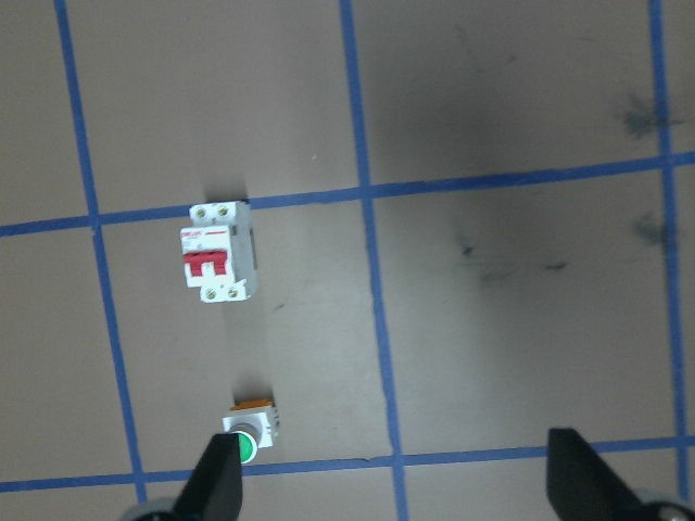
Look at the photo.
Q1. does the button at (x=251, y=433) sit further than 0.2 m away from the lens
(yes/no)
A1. yes

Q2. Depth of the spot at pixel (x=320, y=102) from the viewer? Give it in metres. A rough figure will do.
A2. 0.42 m

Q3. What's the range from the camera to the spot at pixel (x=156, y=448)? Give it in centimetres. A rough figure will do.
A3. 46 cm

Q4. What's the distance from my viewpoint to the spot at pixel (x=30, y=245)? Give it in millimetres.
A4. 447 mm

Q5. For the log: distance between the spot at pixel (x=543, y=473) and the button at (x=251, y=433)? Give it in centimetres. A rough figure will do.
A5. 25 cm

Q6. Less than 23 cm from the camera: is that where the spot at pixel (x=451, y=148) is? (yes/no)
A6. no

